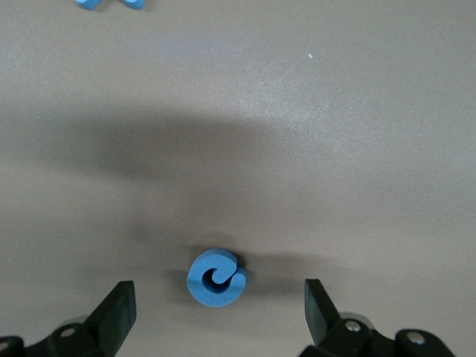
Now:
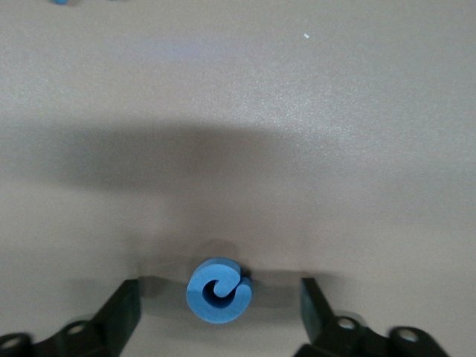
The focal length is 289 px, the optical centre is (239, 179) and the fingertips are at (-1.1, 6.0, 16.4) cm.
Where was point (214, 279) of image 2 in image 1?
[213, 267]
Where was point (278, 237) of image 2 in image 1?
[272, 233]
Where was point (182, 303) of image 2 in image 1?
[182, 288]
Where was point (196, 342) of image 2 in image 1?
[193, 322]
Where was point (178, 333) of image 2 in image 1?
[176, 314]
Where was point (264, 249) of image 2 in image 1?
[259, 243]
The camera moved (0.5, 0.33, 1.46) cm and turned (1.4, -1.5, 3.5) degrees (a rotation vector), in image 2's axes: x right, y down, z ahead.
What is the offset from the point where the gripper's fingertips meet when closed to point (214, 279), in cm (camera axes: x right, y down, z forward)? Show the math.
In image 1: (213, 267)
Lens distortion: small
Corrected for the turn = (213, 267) rotated by (-1.4, 1.5, -3.5) degrees = (226, 276)
Shift in x = 226 - 214 = 12 px
Pixels from centre = 226 - 239 = -13 px
Depth = (focal length * move right - pixels from centre * move ahead) / shift = (289 * 0.5 - (-13) * 1.46) / 12 = (144.5 - (-18.98)) / 12 = 163.48 / 12 = 13.6 cm
Right of the camera = (x - centre x) * depth / focal length = (214 - 239) * 13.6 / 289 = -1.2 cm
Down from the camera = (y - centre y) * depth / focal length = (279 - 179) * 13.6 / 289 = 4.7 cm
From the fingertips = (right, down, depth) - fingertips = (-1.2, 4.7, 13.6) - (-1.1, 6.0, 16.4) = (-0.1, -1.3, -2.8) cm
Between the fingers? maybe
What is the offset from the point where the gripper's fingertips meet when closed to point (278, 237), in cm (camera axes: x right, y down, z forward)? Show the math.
In image 1: (272, 233)
Lens distortion: small
Corrected for the turn = (272, 233) rotated by (-1.4, 1.5, -3.5) degrees = (283, 238)
Shift in x = 283 - 278 = 5 px, too small to triangulate
Depth by eye ~ 14.6 cm
Right of the camera = (x - centre x) * depth / focal length = (278 - 239) * 14.6 / 289 = 2.0 cm
Down from the camera = (y - centre y) * depth / focal length = (237 - 179) * 14.6 / 289 = 2.9 cm
From the fingertips = (right, down, depth) - fingertips = (2.0, 2.9, 14.6) - (-1.1, 6.0, 16.4) = (3.1, -3.1, -1.8) cm
Between the fingers? no
